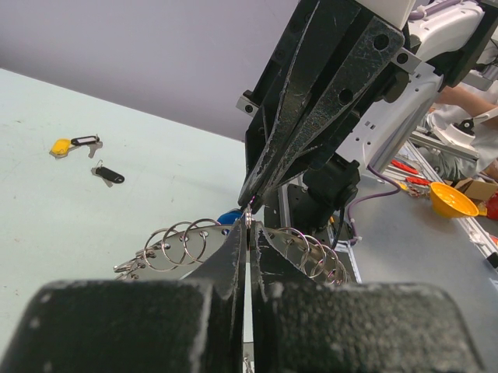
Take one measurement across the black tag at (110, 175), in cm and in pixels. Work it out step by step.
Physical size ≈ 4.9 cm
Edges: (96, 168), (122, 181)
Size in the image = sqrt((122 - 96)^2 + (181 - 168)^2) = 29 px
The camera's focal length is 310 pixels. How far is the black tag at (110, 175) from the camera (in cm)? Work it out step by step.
Distance = focal length * physical size / size in the image = 310 * 4.9 / 29 = 52.4 cm
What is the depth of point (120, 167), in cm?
53.0
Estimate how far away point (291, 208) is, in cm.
57.9
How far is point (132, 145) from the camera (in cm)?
59.0
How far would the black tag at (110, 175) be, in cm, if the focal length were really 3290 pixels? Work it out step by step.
Distance = focal length * physical size / size in the image = 3290 * 4.9 / 29 = 555.9 cm
